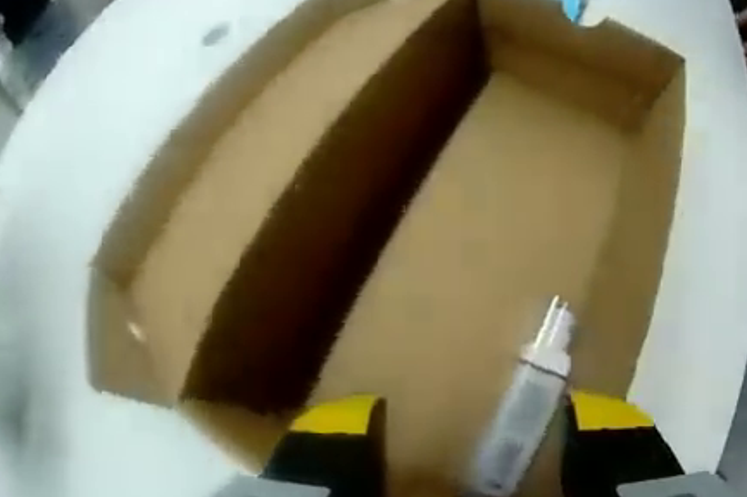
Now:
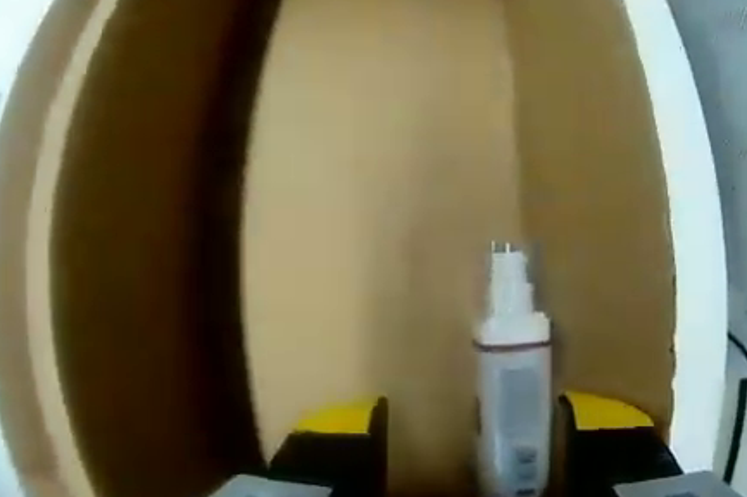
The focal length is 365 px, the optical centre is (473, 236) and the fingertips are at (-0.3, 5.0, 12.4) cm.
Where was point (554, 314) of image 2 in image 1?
[578, 363]
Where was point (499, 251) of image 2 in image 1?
[558, 305]
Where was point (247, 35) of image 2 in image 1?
[444, 117]
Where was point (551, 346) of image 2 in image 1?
[566, 380]
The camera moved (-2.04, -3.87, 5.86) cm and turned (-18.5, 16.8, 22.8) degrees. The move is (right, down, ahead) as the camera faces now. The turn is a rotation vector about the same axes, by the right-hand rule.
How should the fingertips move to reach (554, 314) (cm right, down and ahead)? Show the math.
Same point in image 1: (578, 363)
Lens distortion: small
Corrected for the turn = (578, 363) rotated by (18.5, -16.8, -22.8) degrees = (483, 214)
Shift in y = 214 − 314 = -100 px
Pixels from centre = 214 − 236 = -22 px
Depth = (focal length × move down − pixels from centre × move ahead) / shift = (365 × (-3.87) − (-22) × 5.86) / (-100) = (-1412.55 − (-128.92)) / (-100) = -1283.63 / (-100) = 12.8 cm
Right of the camera = (x − centre x) × depth / focal length = (554 − 473) × 12.8 / 365 = 2.8 cm
Down from the camera = (y − centre y) × depth / focal length = (314 − 236) × 12.8 / 365 = 2.7 cm
From the fingertips = (right, down, depth) − fingertips = (2.8, 2.7, 12.8) − (-0.3, 5.0, 12.4) = (3.1, -2.3, 0.4) cm
Between the fingers? no
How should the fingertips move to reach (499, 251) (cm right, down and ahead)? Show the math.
Same point in image 1: (558, 305)
Lens distortion: small
Corrected for the turn = (558, 305) rotated by (18.5, -16.8, -22.8) degrees = (448, 172)
Shift in y = 172 − 251 = -79 px
Pixels from centre = 172 − 236 = -64 px
Depth = (focal length × move down − pixels from centre × move ahead) / shift = (365 × (-3.87) − (-64) × 5.86) / (-79) = (-1412.55 − (-375.04)) / (-79) = -1037.51 / (-79) = 13.1 cm
Right of the camera = (x − centre x) × depth / focal length = (499 − 473) × 13.1 / 365 = 0.9 cm
Down from the camera = (y − centre y) × depth / focal length = (251 − 236) × 13.1 / 365 = 0.5 cm
From the fingertips = (right, down, depth) − fingertips = (0.9, 0.5, 13.1) − (-0.3, 5.0, 12.4) = (1.2, -4.5, 0.7) cm
Between the fingers? no
